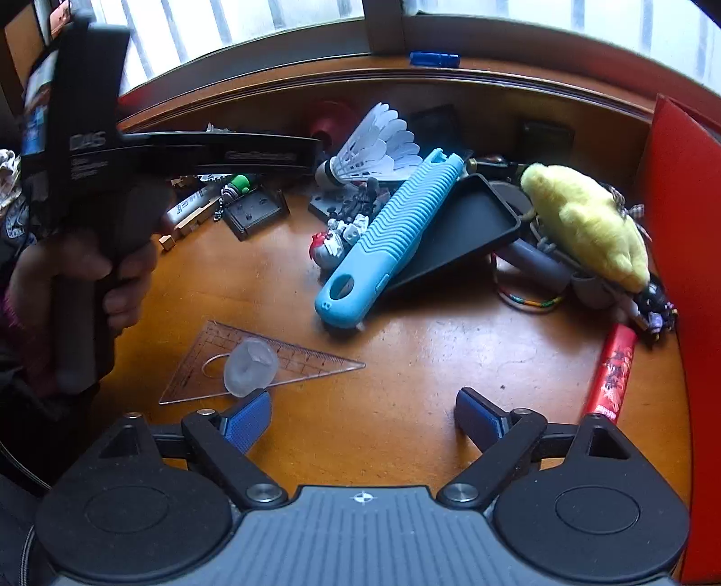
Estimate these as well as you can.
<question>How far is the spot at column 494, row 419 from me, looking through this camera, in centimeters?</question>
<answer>It's 10.0 cm away.</answer>
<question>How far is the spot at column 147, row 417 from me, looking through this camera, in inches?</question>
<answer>Roughly 7.0 in.</answer>
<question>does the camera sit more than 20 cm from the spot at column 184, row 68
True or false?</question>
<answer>true</answer>
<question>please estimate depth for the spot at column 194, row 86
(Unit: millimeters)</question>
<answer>The spot at column 194, row 86 sits about 410 mm away.</answer>
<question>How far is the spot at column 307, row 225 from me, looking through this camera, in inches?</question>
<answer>That's 10.5 in.</answer>
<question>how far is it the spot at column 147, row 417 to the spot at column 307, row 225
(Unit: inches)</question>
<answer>I get 7.5 in.</answer>
